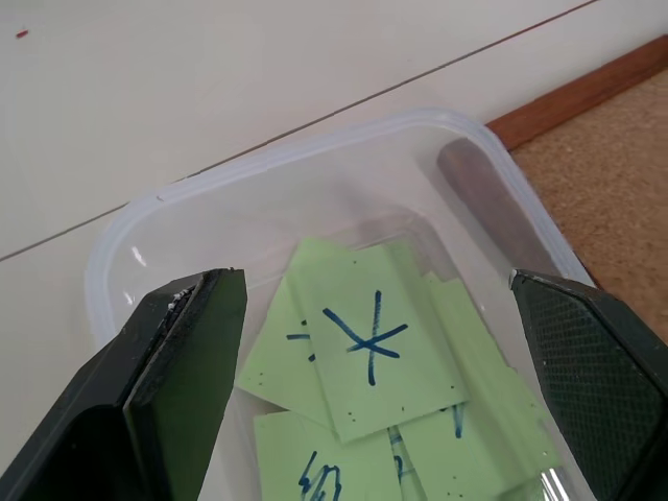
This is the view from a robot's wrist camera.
The green note located at (371, 350) vs the surface at (522, 147), which is nearer the lens? Write 'can't see it' for anything that's not in the picture. -> The green note located at (371, 350).
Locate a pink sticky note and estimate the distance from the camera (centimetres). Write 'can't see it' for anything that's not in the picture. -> can't see it
